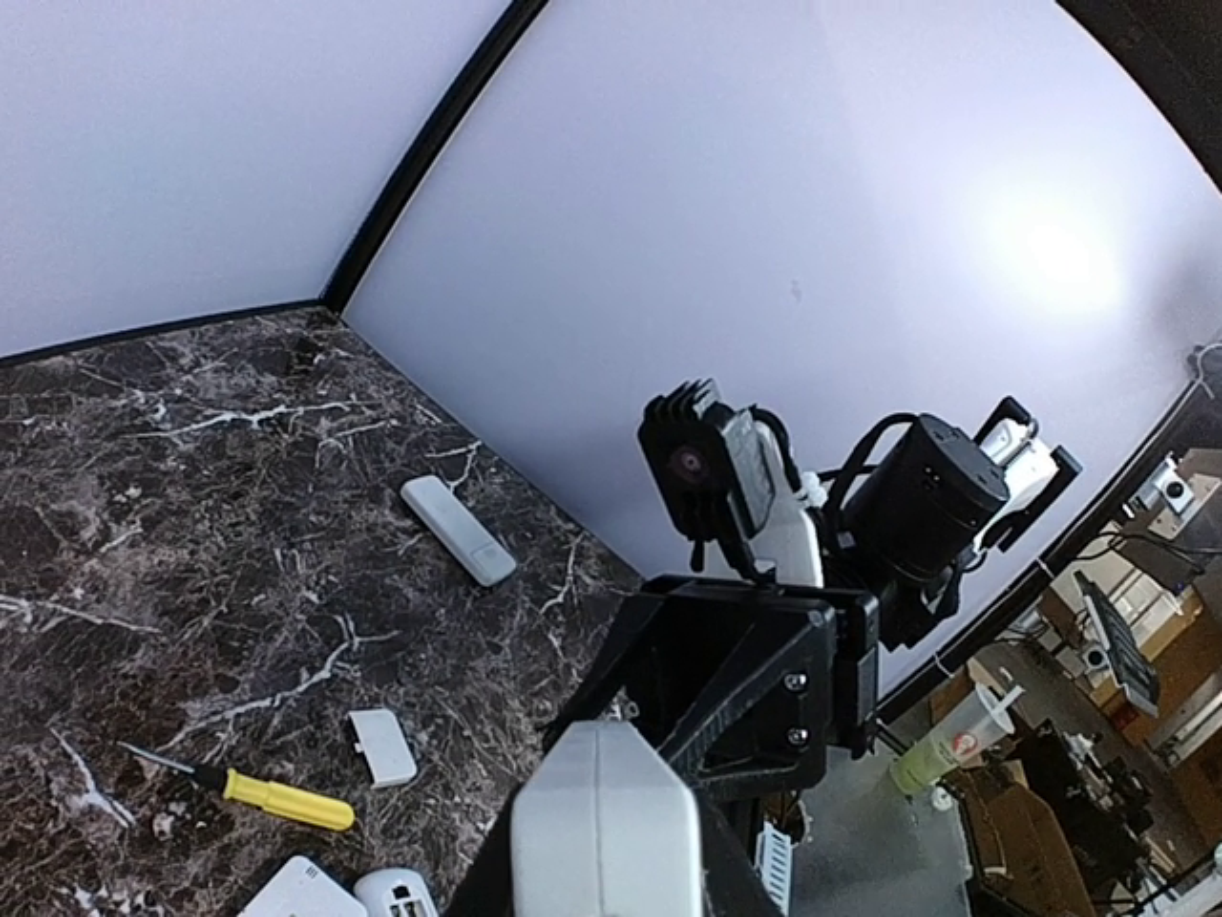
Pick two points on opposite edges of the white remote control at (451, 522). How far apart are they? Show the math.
Real size ≈ 13.6 cm
Opposite edges: (411, 479), (503, 578)
Apparent size = sqrt((503 - 411)^2 + (578 - 479)^2) = 135 px
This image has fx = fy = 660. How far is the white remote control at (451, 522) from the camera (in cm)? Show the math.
Depth = focal length * real size / apparent size = 660 * 13.6 / 135 = 66.5 cm
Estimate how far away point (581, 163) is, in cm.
77.4
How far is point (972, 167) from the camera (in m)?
0.65
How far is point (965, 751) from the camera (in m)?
0.74
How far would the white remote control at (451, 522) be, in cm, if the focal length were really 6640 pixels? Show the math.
Depth = focal length * real size / apparent size = 6640 * 13.6 / 135 = 668.9 cm
